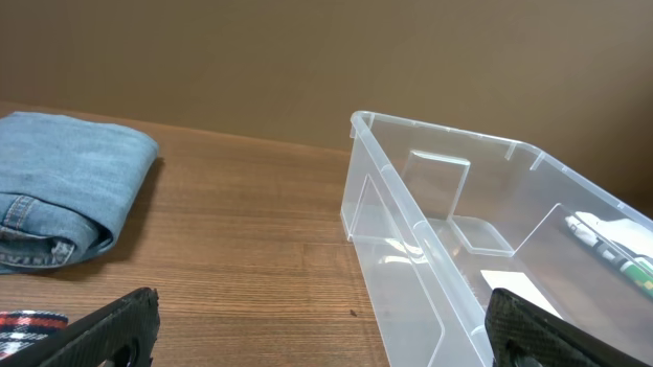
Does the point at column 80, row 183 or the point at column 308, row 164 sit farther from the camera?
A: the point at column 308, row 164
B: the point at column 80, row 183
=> A
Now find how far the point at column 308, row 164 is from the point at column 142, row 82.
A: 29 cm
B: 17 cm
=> A
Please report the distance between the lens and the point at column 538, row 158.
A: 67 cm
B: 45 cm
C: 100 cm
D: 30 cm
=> B
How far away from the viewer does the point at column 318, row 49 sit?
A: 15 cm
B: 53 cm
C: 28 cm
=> B
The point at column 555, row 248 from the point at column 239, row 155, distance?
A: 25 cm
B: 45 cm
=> B
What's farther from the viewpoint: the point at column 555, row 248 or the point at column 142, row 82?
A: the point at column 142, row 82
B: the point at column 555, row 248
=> A
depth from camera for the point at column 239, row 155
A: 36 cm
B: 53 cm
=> B
